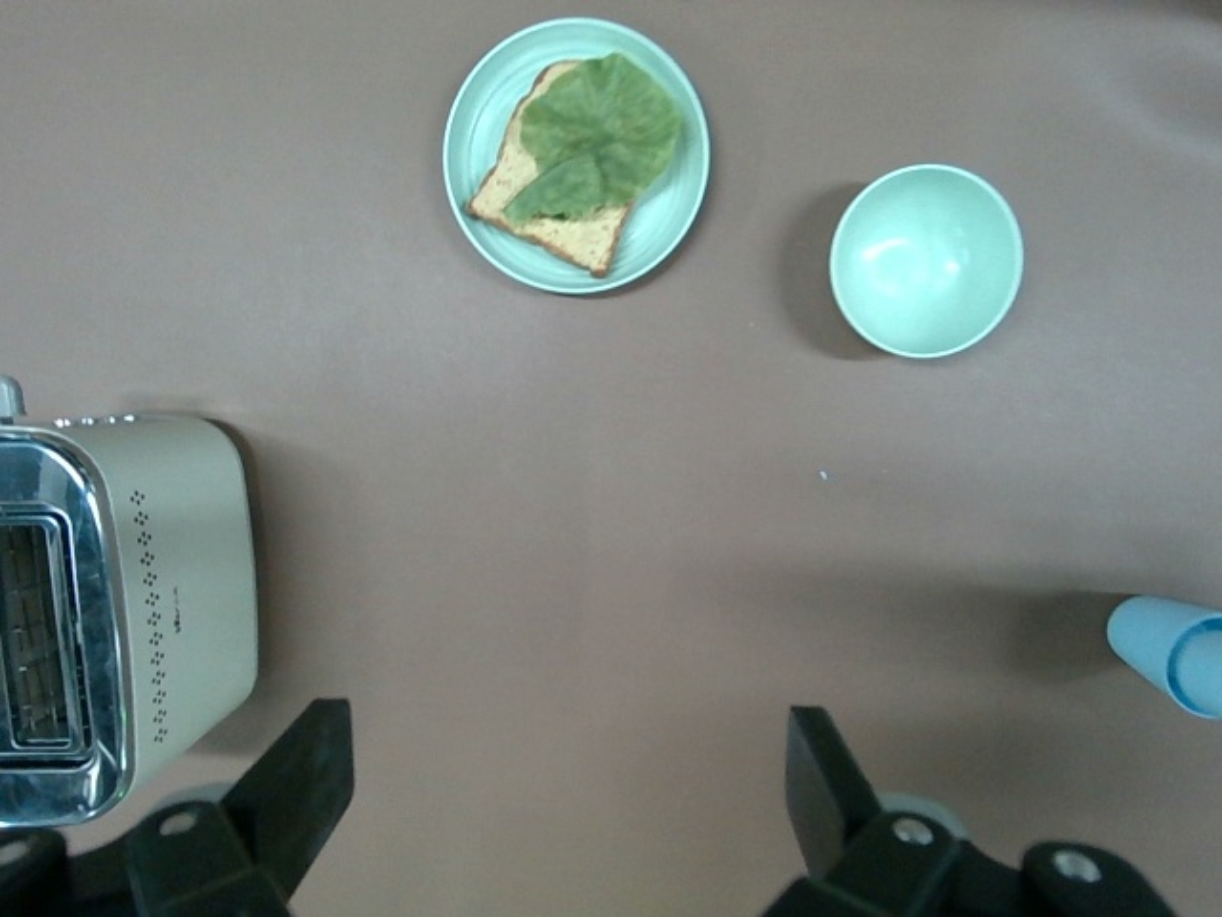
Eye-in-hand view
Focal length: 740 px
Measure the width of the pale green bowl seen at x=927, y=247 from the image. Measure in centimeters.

I'd put it at 13.2 cm.

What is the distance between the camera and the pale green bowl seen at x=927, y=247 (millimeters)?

Its depth is about 562 mm.

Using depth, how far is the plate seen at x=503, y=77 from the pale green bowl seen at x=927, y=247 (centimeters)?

approx 34.7 cm

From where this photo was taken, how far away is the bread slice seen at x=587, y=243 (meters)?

0.558 m or so.

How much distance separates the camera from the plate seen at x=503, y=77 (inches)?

22.0 in or so.

